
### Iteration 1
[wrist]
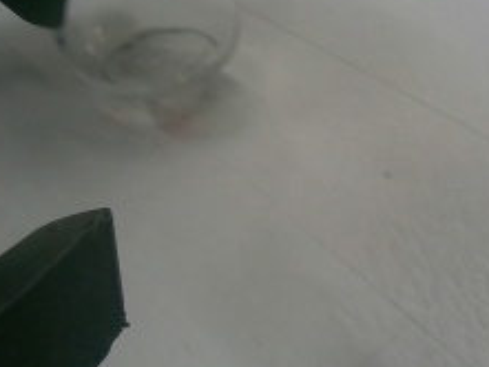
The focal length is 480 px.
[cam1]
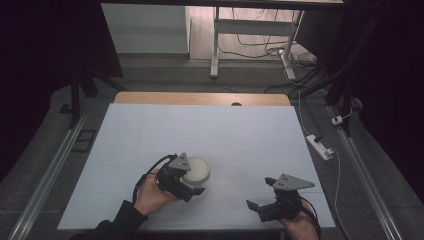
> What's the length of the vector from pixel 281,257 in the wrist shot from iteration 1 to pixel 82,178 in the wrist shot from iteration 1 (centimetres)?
11.4 cm.

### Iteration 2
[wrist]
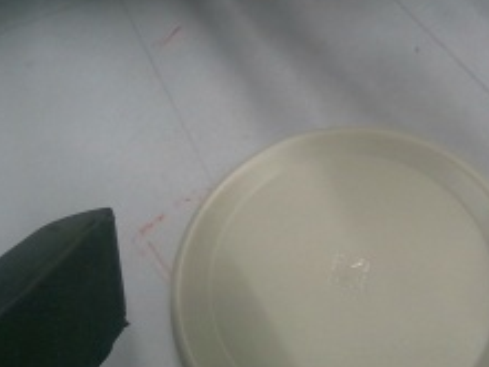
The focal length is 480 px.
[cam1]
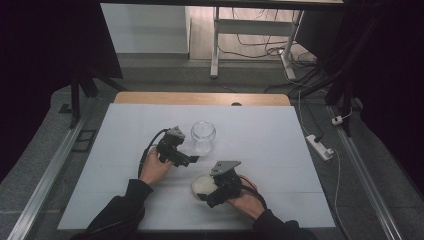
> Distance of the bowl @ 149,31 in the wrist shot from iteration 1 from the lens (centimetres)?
33.0 cm.
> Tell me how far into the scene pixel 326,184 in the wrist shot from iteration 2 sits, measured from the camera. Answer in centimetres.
13.8 cm.
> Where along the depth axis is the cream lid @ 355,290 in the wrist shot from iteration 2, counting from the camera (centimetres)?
12.1 cm.
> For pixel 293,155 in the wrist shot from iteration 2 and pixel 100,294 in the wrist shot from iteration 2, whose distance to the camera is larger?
Pixel 293,155 in the wrist shot from iteration 2.
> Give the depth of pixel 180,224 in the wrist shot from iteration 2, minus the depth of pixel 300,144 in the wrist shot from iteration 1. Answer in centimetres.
-9.6 cm.
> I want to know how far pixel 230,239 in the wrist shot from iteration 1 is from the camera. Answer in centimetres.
21.0 cm.
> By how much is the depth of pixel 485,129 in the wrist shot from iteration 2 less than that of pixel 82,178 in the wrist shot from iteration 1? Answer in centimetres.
11.4 cm.
